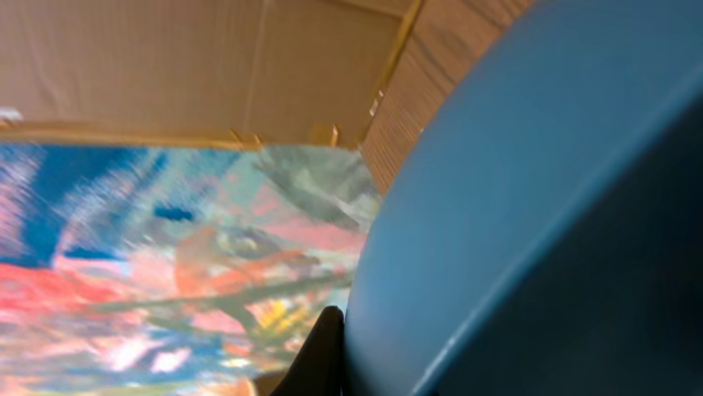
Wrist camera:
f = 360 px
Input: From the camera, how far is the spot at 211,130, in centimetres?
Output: ~46.9 centimetres
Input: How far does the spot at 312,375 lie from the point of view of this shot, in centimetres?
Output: ~6.0 centimetres
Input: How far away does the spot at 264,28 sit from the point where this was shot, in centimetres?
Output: ~39.3 centimetres
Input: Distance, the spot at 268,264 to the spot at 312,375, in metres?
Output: ~0.740 metres
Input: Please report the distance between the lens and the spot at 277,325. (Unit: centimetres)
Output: ~102.4 centimetres
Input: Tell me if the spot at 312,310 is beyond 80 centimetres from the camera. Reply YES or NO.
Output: YES
